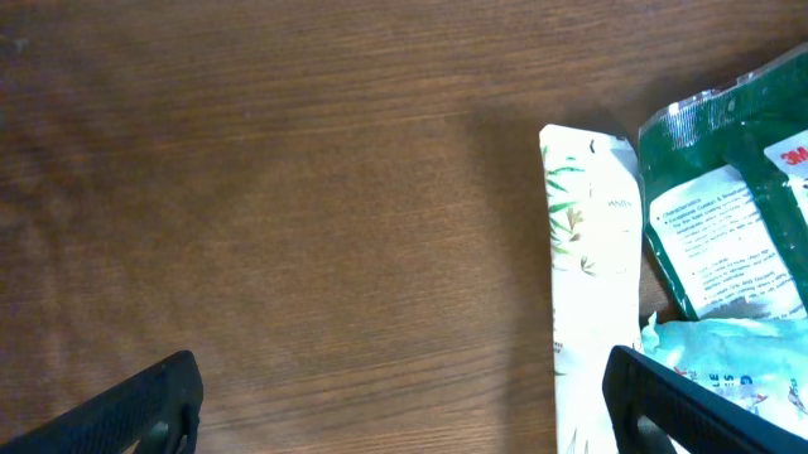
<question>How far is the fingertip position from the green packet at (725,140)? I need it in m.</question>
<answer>0.233</answer>
